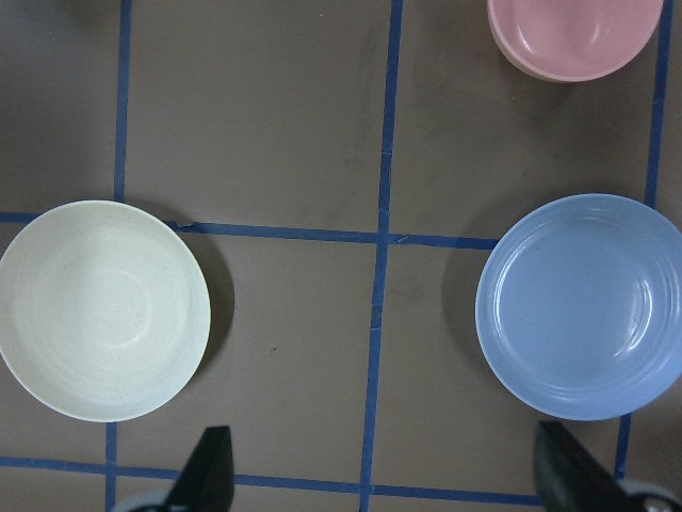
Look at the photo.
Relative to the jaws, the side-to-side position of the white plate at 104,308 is 24 cm to the left.
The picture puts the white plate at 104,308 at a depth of 46 cm.
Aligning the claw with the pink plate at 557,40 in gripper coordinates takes 18 cm to the right and 22 cm up.
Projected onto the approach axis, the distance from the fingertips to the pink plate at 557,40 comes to 30 cm.
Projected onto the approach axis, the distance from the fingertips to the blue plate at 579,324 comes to 29 cm.
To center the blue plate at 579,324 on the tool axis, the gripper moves 20 cm to the right and 4 cm down.
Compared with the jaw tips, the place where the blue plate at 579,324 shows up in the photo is higher.
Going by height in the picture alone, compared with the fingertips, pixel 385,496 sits lower.
